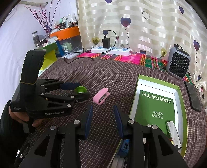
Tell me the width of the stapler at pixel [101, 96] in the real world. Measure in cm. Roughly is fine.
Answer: approximately 3 centimeters
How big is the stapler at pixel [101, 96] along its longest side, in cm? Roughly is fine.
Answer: approximately 5 centimeters
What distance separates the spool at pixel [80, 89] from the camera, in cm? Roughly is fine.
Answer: approximately 21 centimeters
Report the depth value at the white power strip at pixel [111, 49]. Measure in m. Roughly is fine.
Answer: approximately 0.45 meters
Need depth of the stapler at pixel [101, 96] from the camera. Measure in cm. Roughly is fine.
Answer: approximately 19 centimeters
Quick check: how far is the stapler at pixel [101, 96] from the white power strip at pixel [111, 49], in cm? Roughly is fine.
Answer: approximately 36 centimeters
